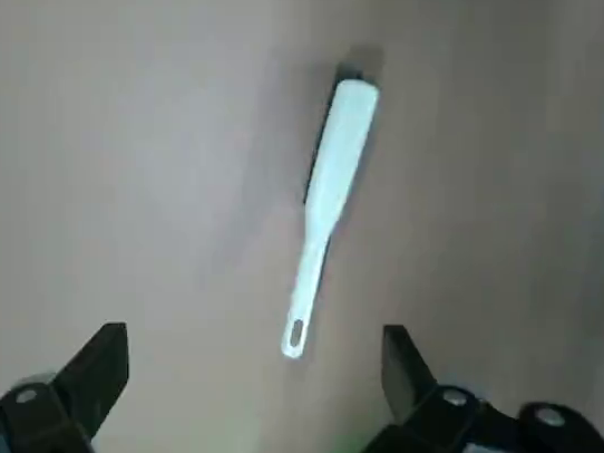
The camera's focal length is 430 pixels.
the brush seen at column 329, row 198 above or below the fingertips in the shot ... above
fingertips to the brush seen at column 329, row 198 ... right 5.3 centimeters / up 0.8 centimeters / forward 28.9 centimeters
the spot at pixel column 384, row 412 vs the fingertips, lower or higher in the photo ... lower
